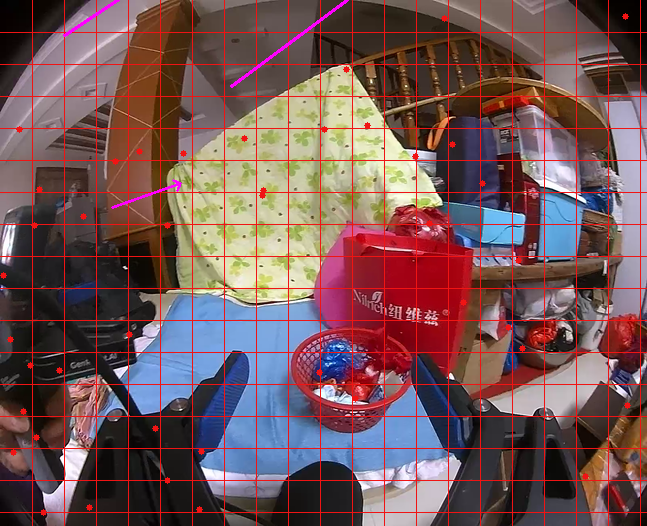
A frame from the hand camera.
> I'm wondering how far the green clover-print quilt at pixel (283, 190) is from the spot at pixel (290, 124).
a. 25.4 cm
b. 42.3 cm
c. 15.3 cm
b
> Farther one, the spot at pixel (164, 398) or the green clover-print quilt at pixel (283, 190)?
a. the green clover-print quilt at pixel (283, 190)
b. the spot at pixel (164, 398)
a
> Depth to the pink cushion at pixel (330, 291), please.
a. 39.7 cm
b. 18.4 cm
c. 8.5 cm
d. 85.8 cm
d
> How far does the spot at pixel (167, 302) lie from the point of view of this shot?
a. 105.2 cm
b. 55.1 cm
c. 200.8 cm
a
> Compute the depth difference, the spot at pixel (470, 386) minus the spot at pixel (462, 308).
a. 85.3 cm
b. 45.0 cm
b
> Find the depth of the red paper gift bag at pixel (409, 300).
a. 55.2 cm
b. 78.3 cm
a
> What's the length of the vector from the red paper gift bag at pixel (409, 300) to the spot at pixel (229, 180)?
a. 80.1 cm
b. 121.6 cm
b
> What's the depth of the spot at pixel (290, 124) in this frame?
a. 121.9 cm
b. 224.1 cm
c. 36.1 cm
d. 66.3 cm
a
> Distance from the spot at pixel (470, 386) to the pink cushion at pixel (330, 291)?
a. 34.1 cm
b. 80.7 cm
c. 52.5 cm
b
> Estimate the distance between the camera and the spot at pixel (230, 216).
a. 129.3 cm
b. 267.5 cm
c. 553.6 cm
a
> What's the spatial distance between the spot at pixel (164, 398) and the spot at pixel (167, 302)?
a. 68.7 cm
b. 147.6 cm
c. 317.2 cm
a
